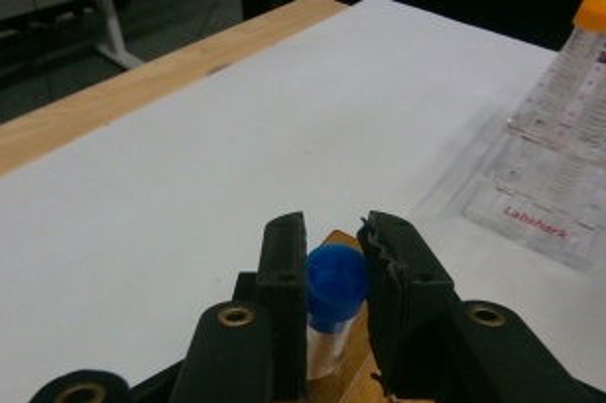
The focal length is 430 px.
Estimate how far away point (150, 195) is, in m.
0.289
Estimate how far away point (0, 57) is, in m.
1.664
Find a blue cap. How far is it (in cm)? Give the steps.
Pixel: (337, 264)
Edge pixels: (336, 244), (340, 328)
Apparent size = √((340 - 336)² + (328 - 244)²) = 84 px
Real size ≈ 1.8 cm
Distance from the camera = focal length · real size / apparent size = 430 · 1.8 / 84 = 9.2 cm
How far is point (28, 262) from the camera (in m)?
0.248
